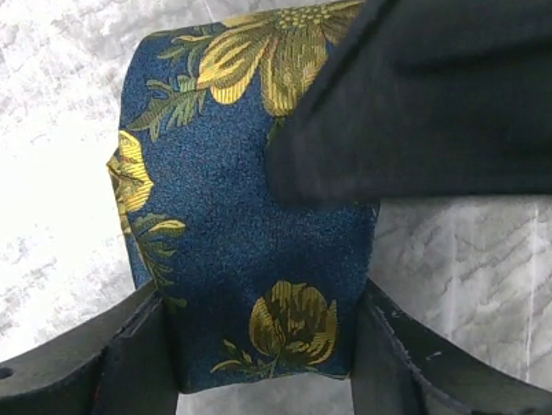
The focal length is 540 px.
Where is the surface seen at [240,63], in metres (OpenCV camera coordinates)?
(-0.007, -0.030, 0.114)

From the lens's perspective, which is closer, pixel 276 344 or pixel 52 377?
pixel 52 377

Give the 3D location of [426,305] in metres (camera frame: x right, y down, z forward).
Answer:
(0.050, 0.033, 0.177)

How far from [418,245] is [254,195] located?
8.2 cm

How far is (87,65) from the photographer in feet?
0.54

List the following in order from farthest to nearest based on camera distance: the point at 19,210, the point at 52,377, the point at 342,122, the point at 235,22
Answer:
the point at 19,210 > the point at 235,22 > the point at 342,122 > the point at 52,377

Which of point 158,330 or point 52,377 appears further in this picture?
point 158,330

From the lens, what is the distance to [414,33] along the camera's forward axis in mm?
84

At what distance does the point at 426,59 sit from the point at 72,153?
118 millimetres

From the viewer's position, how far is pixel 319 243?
115mm

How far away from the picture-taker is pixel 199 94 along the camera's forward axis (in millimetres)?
112

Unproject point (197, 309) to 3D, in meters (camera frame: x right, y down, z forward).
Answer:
(-0.017, 0.023, 0.120)

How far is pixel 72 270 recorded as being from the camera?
0.551ft

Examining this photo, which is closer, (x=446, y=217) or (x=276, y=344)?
(x=276, y=344)

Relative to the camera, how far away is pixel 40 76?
163mm

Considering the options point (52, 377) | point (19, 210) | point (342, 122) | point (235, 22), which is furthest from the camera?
point (19, 210)

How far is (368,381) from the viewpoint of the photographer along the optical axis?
10.5 cm

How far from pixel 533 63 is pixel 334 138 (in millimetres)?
36

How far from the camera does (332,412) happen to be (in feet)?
0.58

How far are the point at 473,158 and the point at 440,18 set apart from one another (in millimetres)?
22

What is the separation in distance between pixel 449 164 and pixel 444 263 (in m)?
0.10

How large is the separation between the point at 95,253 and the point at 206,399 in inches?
2.31

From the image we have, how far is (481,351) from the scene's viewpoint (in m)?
0.18
